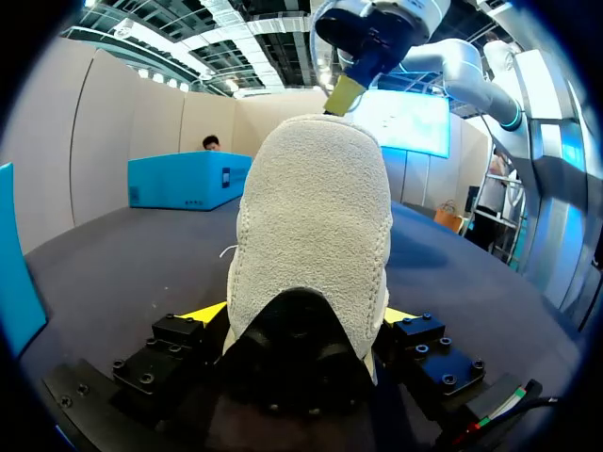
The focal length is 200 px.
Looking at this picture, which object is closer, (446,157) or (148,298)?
(148,298)

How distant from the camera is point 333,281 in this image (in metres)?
0.065

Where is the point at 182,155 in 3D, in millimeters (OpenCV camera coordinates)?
(-277, -176, 387)

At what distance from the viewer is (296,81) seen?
4.295 m

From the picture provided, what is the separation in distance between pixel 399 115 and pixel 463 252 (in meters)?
1.891

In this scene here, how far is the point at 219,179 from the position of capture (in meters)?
0.463

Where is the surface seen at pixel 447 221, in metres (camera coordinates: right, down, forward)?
(1.324, -0.080, 1.439)

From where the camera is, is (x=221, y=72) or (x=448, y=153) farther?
(x=221, y=72)

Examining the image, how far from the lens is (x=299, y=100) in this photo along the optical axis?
7.001 feet

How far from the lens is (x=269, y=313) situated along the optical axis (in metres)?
0.060

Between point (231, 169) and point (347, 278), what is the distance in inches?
21.60

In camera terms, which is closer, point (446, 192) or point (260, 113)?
point (446, 192)

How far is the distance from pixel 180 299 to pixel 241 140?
2705mm

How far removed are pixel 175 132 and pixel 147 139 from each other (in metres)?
0.487

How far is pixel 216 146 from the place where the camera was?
2.120 metres

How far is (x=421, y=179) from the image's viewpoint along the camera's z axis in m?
1.881

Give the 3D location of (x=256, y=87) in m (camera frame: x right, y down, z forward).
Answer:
(-1.121, -3.731, 4.116)

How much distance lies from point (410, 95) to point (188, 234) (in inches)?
87.67

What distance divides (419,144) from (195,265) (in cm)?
206.8

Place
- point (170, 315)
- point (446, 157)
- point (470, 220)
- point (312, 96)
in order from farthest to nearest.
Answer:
1. point (312, 96)
2. point (446, 157)
3. point (470, 220)
4. point (170, 315)

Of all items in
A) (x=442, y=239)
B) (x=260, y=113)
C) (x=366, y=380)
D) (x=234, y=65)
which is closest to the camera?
(x=366, y=380)

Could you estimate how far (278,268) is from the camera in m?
0.067

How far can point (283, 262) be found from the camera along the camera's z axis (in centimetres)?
6.7
